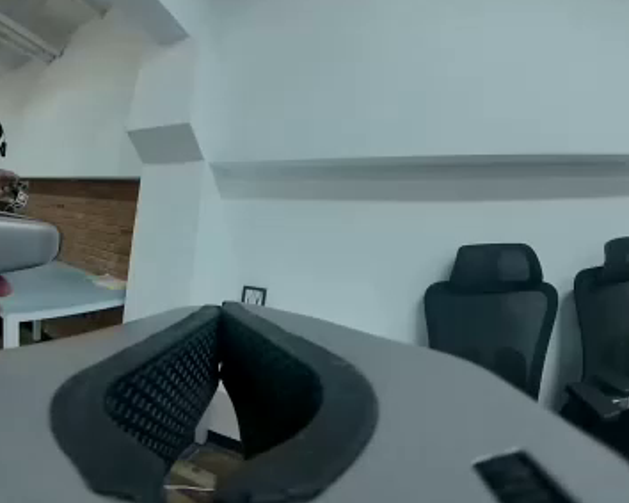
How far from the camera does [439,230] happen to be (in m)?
1.151

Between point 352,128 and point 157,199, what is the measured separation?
3.148 feet

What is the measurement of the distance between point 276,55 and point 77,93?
1742mm

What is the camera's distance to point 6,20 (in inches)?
29.92

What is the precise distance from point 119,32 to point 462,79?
7.791 ft

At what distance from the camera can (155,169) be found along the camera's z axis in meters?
1.135

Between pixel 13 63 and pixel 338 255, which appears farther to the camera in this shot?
pixel 13 63

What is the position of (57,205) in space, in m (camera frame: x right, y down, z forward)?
(-1.988, -0.239, 1.489)

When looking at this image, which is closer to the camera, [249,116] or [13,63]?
[249,116]

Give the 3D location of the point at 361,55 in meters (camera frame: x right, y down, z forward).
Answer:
(0.259, -0.816, 1.007)

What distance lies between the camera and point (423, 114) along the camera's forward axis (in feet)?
3.243

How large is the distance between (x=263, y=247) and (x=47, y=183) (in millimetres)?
2065

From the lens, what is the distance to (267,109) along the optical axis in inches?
42.19

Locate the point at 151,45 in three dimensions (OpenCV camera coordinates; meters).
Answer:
(-0.819, -1.082, 0.966)

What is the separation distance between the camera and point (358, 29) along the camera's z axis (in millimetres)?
1003

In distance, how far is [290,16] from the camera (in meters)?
1.040

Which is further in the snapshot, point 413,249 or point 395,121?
point 413,249

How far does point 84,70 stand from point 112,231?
1.482 metres

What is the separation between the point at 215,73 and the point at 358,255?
3.589ft

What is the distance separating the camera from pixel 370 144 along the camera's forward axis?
3.348 ft

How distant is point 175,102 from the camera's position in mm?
948

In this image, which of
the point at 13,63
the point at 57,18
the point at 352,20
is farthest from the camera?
the point at 13,63

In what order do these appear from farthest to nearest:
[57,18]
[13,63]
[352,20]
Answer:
1. [13,63]
2. [57,18]
3. [352,20]
